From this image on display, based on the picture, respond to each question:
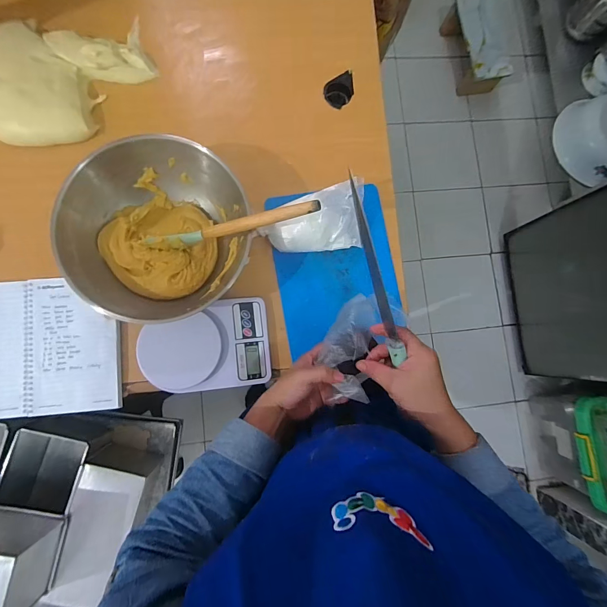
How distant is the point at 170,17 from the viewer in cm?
61.8

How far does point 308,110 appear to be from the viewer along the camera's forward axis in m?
0.622

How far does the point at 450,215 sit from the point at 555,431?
927 mm

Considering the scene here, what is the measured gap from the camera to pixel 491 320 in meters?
1.365

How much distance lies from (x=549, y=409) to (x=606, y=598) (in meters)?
1.229

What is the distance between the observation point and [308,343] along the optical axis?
56.5 centimetres

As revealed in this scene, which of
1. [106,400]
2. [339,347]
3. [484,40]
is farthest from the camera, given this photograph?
[484,40]

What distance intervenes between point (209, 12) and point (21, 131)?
38.8 centimetres

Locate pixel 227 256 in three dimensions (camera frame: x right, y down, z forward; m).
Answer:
(-0.124, -0.076, 0.553)

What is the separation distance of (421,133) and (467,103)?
267mm

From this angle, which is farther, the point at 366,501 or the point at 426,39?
the point at 426,39

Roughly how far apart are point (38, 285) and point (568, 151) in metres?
1.685

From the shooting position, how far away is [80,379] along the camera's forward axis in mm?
534

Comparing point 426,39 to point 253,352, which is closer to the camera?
point 253,352

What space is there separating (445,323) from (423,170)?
25.39 inches

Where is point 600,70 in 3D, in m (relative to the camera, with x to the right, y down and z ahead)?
(1.092, -0.855, 1.252)

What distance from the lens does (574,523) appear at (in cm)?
116.1

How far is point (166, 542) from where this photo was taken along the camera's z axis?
1.080 ft

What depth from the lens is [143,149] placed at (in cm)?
50.9

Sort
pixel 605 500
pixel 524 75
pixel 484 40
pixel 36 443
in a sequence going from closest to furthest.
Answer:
pixel 36 443 < pixel 605 500 < pixel 484 40 < pixel 524 75

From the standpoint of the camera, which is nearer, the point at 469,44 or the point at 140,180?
the point at 140,180

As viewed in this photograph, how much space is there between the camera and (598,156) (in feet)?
4.003

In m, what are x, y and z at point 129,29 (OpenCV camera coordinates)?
(-0.310, -0.489, 0.607)
